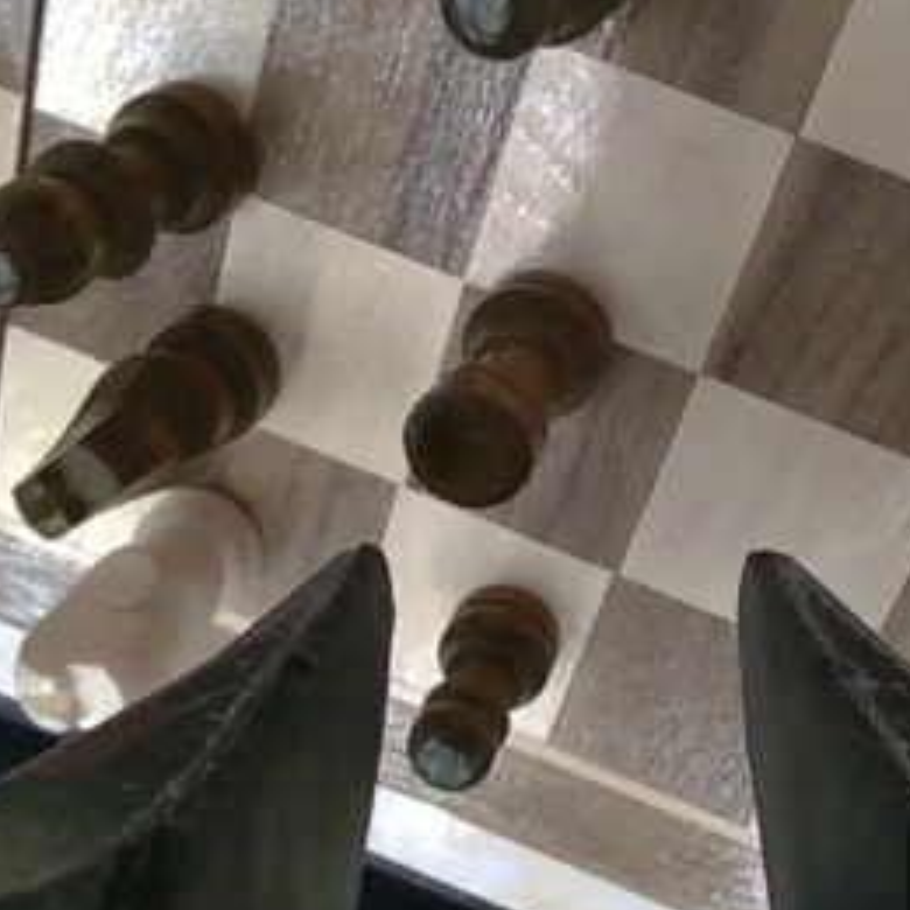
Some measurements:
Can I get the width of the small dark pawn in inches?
0.4
